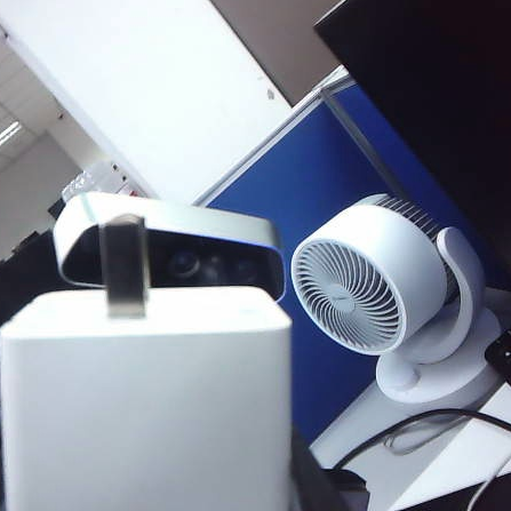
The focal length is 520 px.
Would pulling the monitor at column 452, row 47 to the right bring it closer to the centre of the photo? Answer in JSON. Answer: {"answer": "no"}
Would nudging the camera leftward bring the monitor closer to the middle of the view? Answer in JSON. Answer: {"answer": "no"}
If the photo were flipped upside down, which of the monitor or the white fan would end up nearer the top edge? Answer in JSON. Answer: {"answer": "the white fan"}
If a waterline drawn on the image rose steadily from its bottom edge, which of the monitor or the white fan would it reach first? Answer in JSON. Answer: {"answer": "the white fan"}
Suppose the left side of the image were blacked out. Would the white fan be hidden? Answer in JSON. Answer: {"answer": "no"}
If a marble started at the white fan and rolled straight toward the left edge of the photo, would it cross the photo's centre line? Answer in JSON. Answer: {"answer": "yes"}
